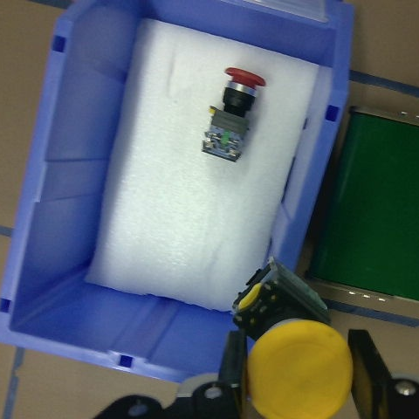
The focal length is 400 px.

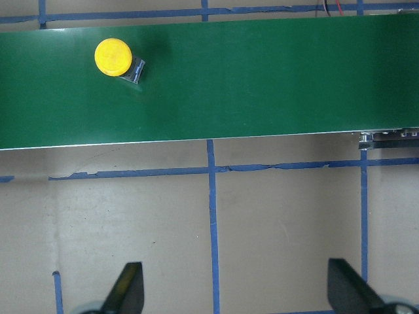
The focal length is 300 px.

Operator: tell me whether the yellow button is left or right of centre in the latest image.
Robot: left
